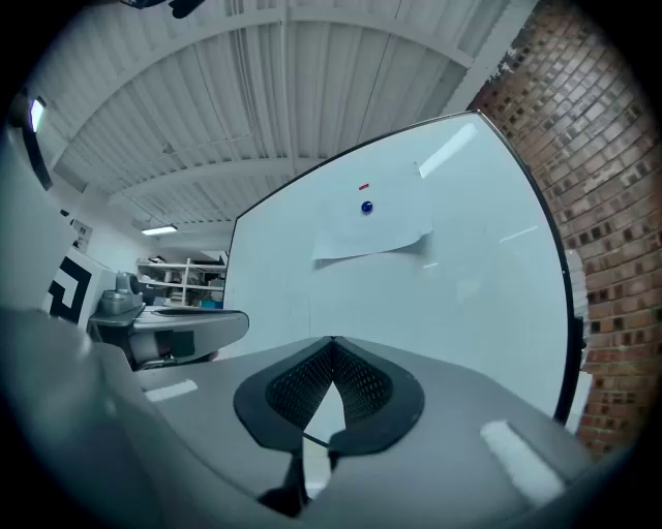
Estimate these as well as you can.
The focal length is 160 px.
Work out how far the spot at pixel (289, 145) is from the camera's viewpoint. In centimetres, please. 143.4 cm.
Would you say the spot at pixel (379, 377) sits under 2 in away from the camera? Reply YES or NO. NO.
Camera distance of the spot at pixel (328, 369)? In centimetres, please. 9.6 cm.
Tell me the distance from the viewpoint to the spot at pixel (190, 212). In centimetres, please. 256.2 cm.
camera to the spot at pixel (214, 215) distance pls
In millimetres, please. 2786 mm.
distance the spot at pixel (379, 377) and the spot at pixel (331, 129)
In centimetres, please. 189.7 cm.
